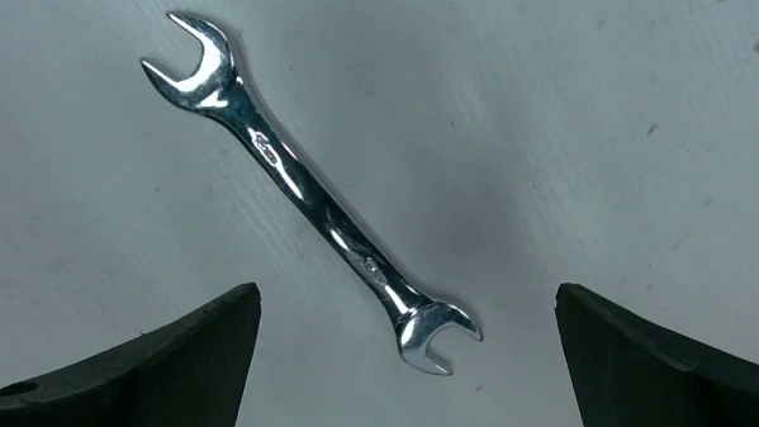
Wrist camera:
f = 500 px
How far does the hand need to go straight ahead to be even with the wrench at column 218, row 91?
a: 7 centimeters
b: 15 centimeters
a
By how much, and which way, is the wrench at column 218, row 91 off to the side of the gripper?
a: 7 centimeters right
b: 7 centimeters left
b
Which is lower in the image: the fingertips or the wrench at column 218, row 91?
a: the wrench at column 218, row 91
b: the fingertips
b
